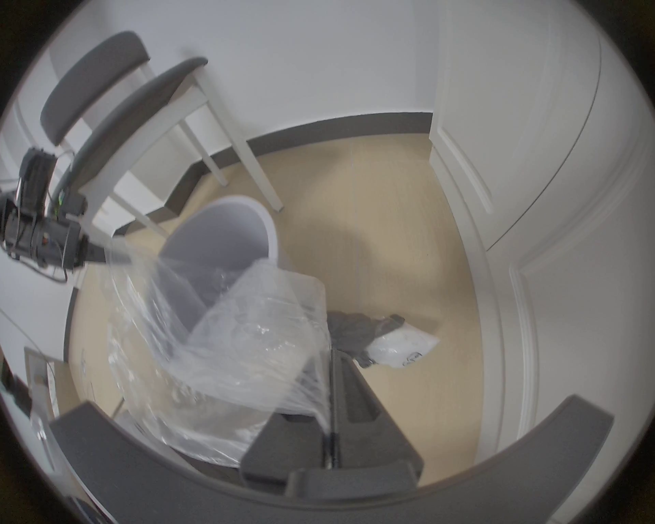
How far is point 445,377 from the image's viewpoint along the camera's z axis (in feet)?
0.865

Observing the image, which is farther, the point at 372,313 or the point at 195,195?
the point at 195,195

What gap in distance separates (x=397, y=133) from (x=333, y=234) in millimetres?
547

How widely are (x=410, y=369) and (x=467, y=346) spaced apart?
0.425 ft

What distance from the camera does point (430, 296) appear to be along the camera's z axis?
1.100 ft

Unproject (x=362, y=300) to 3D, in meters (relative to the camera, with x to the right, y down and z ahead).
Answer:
(0.073, 0.079, 0.363)

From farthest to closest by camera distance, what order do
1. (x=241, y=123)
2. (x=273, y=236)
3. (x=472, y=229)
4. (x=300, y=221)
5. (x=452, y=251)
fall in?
1. (x=241, y=123)
2. (x=300, y=221)
3. (x=452, y=251)
4. (x=472, y=229)
5. (x=273, y=236)

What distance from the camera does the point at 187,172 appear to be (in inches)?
26.78

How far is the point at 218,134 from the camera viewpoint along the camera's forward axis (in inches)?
23.25

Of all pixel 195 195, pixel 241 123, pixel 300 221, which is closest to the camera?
pixel 300 221

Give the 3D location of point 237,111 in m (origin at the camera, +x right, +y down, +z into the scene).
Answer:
(-0.355, -0.595, 0.509)

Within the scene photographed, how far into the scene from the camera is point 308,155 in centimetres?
62.8

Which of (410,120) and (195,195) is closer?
(410,120)

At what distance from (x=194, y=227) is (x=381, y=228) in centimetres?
39.4

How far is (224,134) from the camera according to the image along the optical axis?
1.953ft

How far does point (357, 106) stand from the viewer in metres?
0.513

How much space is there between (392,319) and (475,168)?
1.083 feet

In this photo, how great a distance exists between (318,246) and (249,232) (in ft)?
0.661

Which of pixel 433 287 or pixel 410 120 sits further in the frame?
pixel 410 120

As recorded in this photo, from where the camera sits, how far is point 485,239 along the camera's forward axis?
0.839ft

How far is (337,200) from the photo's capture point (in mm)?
493

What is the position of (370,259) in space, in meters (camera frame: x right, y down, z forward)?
(0.097, -0.007, 0.397)

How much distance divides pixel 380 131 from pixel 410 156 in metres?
0.188
